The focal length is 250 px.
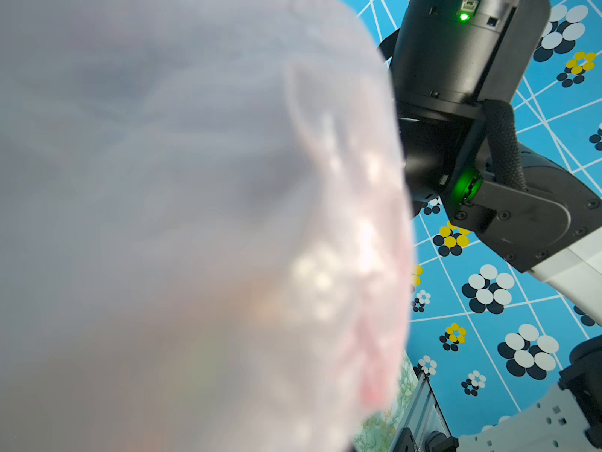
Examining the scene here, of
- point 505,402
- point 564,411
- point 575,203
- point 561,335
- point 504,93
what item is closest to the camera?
point 504,93

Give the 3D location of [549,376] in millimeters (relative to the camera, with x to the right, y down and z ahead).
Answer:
(558, 315, 581)

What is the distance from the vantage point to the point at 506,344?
624mm

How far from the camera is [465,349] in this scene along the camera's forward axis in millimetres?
674

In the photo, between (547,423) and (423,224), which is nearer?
(547,423)

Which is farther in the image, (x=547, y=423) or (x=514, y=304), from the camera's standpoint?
(x=514, y=304)

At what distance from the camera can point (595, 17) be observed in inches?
20.28

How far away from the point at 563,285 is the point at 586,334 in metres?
0.574

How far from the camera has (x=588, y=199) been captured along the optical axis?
15.9 cm

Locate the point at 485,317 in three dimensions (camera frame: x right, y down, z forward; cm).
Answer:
(46.6, 21.4, 64.8)

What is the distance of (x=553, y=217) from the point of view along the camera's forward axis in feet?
0.513

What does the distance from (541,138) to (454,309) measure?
440 mm

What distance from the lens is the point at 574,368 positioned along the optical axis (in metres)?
0.264

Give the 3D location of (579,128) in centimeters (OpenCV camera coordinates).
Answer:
(61.6, -20.2, 53.8)

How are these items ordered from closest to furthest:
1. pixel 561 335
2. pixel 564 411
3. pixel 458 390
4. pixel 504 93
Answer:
pixel 504 93
pixel 564 411
pixel 561 335
pixel 458 390

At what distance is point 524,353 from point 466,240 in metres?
0.265

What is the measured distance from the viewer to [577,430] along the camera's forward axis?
258mm

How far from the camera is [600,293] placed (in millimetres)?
184

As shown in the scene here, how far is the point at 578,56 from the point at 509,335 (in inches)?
24.27

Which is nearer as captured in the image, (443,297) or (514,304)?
(514,304)

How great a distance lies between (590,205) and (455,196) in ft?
0.278

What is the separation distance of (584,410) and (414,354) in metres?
0.524

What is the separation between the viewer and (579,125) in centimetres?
53.7
